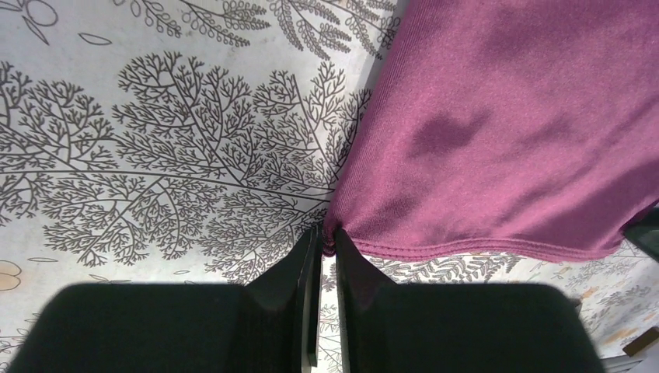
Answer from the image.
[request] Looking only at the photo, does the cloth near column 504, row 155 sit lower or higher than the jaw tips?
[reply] higher
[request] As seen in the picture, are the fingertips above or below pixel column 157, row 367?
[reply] above
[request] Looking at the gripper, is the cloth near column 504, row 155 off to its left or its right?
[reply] right
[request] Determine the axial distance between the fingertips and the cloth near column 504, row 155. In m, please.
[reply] 0.033
